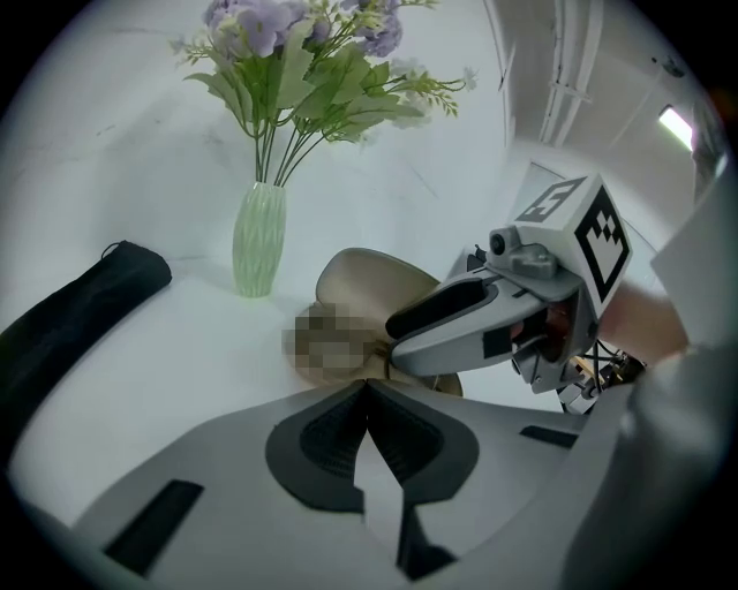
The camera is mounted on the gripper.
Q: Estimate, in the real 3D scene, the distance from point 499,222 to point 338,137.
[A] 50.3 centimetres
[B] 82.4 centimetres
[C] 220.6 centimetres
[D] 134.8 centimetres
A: C
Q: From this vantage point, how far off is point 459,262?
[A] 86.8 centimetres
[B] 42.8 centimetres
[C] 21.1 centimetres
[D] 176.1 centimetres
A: D
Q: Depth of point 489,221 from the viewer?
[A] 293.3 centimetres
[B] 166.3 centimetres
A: B
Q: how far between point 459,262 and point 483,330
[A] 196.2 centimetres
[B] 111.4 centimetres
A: A
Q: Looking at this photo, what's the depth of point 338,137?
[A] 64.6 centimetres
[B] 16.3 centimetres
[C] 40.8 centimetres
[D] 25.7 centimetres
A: B
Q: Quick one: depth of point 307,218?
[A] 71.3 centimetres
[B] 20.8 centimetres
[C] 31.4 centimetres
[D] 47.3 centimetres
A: C
